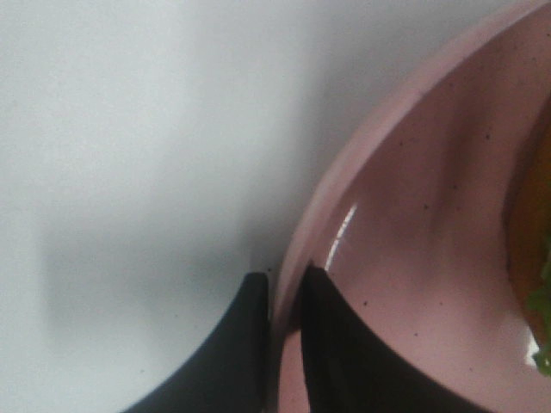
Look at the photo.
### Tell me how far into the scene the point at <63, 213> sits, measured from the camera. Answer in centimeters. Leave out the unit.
11.4

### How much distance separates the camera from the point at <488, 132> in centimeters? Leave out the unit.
11.8

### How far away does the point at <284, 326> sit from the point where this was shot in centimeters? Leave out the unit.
11.4

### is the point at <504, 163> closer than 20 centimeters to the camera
Yes.

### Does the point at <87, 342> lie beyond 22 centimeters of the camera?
No.

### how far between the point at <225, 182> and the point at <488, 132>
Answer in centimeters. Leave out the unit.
7.2

